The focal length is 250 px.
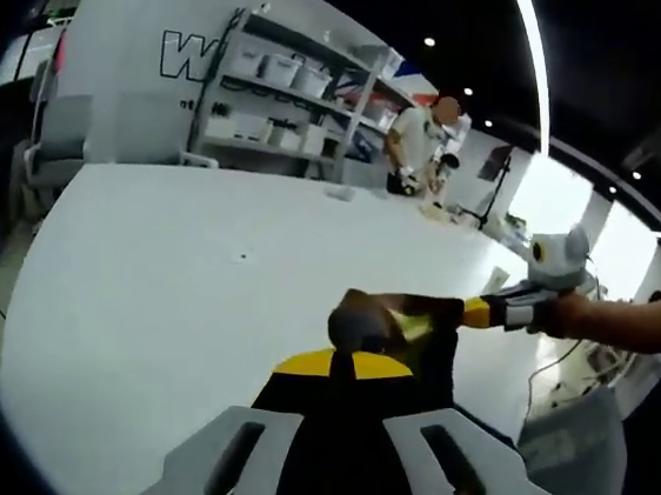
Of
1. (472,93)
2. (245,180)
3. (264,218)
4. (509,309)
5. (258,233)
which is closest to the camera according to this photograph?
(509,309)

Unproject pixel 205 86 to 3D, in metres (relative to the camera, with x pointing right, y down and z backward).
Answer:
(-1.256, -1.535, -1.831)

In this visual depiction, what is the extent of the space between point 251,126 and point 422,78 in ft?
10.562

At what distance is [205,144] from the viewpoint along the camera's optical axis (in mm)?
2055

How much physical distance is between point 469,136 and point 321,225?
5758mm

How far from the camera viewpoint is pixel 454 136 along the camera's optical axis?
158.29 inches

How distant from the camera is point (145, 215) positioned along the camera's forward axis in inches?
17.71

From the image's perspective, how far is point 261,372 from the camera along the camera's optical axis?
0.891ft

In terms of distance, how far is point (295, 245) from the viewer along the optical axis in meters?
0.584

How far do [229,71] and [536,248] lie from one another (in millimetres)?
2057

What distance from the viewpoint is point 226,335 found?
300mm

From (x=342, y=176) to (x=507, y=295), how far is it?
1265 mm

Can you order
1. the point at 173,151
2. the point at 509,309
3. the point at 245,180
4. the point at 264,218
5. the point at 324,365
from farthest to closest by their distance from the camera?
the point at 173,151
the point at 245,180
the point at 264,218
the point at 509,309
the point at 324,365

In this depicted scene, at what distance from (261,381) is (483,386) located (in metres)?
0.377

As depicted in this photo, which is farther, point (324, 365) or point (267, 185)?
point (267, 185)

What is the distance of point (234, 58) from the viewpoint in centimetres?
143.0

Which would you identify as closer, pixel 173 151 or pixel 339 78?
pixel 173 151

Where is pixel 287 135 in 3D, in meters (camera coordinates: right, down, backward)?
(-0.432, -1.080, -2.240)

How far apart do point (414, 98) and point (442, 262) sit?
389.9 cm

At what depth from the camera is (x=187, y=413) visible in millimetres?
185

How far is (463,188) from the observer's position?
487.8 cm

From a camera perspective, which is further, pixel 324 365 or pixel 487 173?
pixel 487 173

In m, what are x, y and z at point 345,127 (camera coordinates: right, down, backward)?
(0.180, -1.621, -3.108)
